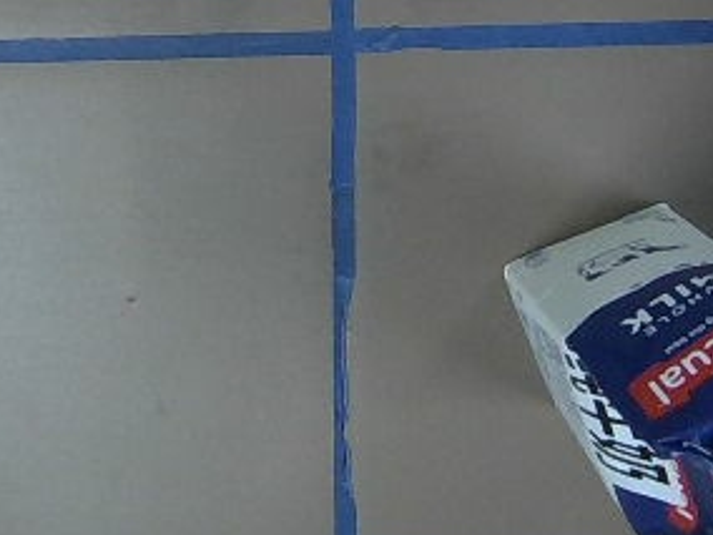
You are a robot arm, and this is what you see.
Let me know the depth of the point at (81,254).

approximately 0.496 meters

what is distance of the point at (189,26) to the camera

approximately 0.471 meters

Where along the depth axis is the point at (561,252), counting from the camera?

approximately 0.486 meters

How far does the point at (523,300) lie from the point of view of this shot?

approximately 0.479 meters

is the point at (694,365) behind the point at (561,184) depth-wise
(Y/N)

N

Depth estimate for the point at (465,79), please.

approximately 0.483 meters

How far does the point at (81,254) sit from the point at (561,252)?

approximately 0.203 meters

